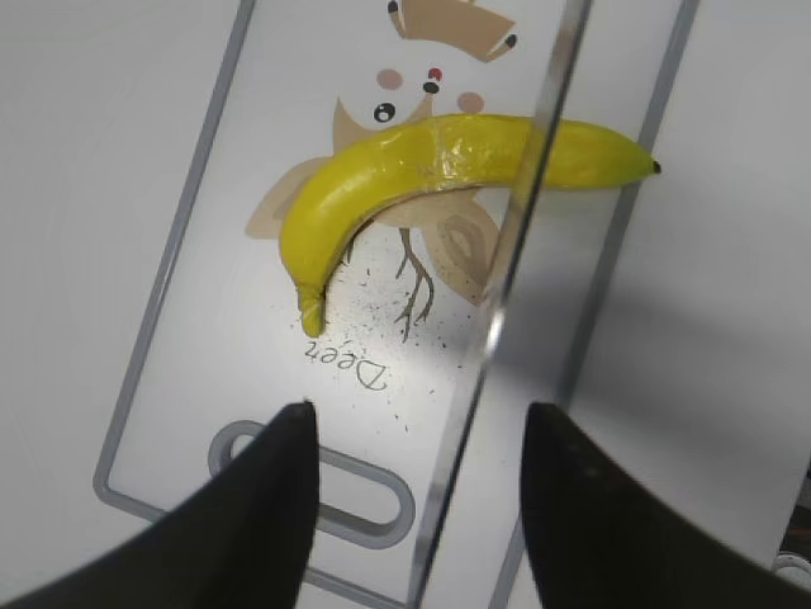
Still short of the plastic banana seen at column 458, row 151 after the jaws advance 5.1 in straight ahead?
yes

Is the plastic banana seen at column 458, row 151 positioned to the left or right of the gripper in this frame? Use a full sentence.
To grasp the plastic banana seen at column 458, row 151, the jaws have to slide right.

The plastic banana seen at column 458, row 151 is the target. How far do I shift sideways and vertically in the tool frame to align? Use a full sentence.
The in-plane displacement from the gripper axis to the plastic banana seen at column 458, row 151 amounts to 0.8 in right and 1.2 in up.

